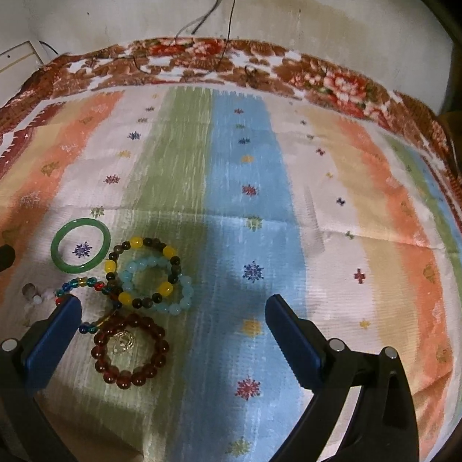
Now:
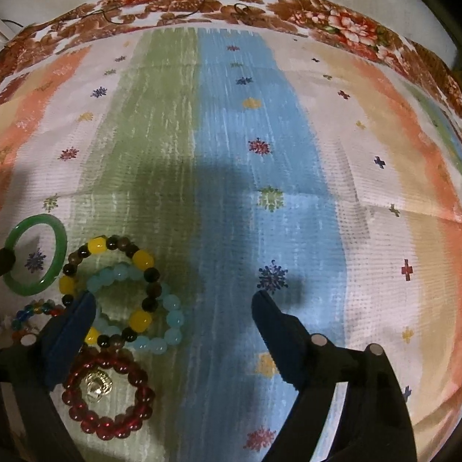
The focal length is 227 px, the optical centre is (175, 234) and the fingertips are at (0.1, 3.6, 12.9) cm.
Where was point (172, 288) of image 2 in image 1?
[187, 273]
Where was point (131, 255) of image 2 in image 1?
[161, 249]
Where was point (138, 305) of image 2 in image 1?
[163, 281]
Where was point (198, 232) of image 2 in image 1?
[204, 240]
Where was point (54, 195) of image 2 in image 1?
[100, 207]
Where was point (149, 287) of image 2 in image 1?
[173, 268]
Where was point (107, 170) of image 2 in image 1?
[143, 195]
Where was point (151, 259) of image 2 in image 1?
[176, 251]
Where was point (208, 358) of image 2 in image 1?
[209, 320]
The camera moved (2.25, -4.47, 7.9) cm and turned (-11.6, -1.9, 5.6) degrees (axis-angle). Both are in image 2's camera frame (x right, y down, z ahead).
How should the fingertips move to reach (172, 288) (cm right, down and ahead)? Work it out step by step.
In image 1: (187, 273)
Lens distortion: small
With the camera's turn undone = (187, 273) rotated by (11.6, 1.9, -5.6) degrees = (196, 225)
Parallax in y = 225 − 288 = -63 px
Pixels from centre = 225 − 234 = -9 px
Depth = (focal length × move down − pixels from centre × move ahead) ÷ parallax = (227 × (-4.47) − (-9) × 7.9) ÷ (-63) = (-1014.69 − (-71.1)) ÷ (-63) = -943.59 ÷ (-63) = 15.0 cm
Right of the camera = (x − centre x) × depth ÷ focal length = (172 − 175) × 15.0 ÷ 227 = -0.2 cm
Down from the camera = (y − centre y) × depth ÷ focal length = (288 − 234) × 15.0 ÷ 227 = 3.6 cm
From the fingertips = (right, down, depth) − fingertips = (-0.2, 3.6, 15.0) − (0.1, 3.6, 12.9) = (-0.3, 0.0, 2.1) cm
Between the fingers? no
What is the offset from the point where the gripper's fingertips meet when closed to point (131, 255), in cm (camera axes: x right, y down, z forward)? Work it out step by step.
In image 1: (161, 249)
Lens distortion: small
With the camera's turn undone = (161, 249) rotated by (11.6, 1.9, -5.6) degrees = (168, 204)
Parallax in y = 204 − 255 = -51 px
Pixels from centre = 204 − 234 = -30 px
Depth = (focal length × move down − pixels from centre × move ahead) ÷ parallax = (227 × (-4.47) − (-30) × 7.9) ÷ (-51) = (-1014.69 − (-237)) ÷ (-51) = -777.69 ÷ (-51) = 15.2 cm
Right of the camera = (x − centre x) × depth ÷ focal length = (131 − 175) × 15.2 ÷ 227 = -2.9 cm
Down from the camera = (y − centre y) × depth ÷ focal length = (255 − 234) × 15.2 ÷ 227 = 1.4 cm
From the fingertips = (right, down, depth) − fingertips = (-2.9, 1.4, 15.2) − (0.1, 3.6, 12.9) = (-3.0, -2.2, 2.3) cm
Between the fingers? no
